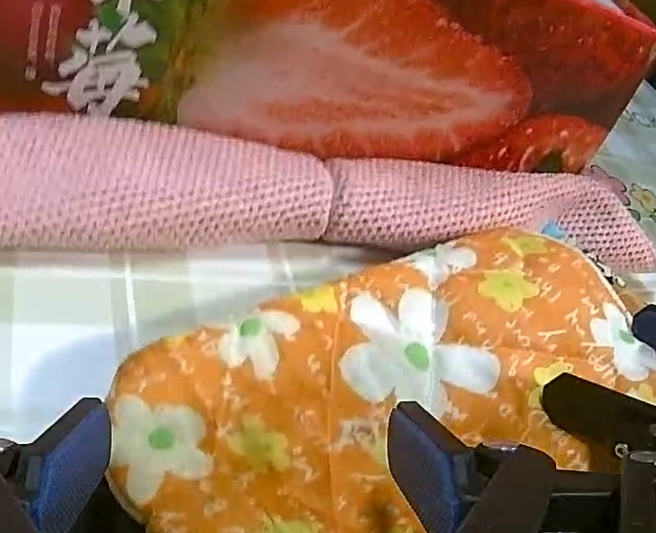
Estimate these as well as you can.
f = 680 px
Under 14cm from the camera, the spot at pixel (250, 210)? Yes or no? No
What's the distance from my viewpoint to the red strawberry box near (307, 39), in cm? 23.6cm
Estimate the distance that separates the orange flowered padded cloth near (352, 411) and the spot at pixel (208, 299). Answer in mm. 73mm
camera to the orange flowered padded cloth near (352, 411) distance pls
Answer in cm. 18.3cm
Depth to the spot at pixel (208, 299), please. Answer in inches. 9.1in
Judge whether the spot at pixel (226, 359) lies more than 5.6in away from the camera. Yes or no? Yes
